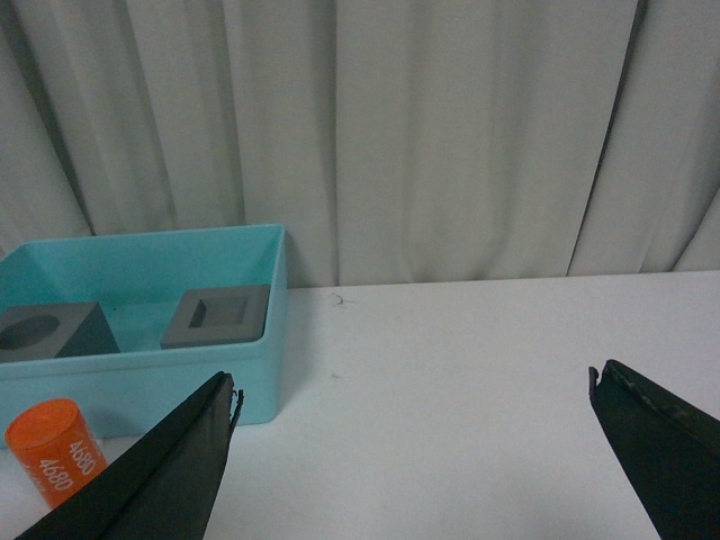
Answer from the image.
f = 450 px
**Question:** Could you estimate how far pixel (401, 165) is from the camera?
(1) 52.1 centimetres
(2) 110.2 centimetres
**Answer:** (1) 52.1 centimetres

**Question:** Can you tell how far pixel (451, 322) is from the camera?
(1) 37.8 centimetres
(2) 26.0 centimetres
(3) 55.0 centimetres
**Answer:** (3) 55.0 centimetres

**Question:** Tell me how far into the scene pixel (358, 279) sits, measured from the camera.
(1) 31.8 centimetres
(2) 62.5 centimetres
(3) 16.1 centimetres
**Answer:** (2) 62.5 centimetres

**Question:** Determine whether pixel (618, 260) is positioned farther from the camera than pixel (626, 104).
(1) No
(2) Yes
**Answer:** (2) Yes

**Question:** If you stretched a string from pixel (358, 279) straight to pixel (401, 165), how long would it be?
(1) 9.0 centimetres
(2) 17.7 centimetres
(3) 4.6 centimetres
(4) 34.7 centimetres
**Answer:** (2) 17.7 centimetres

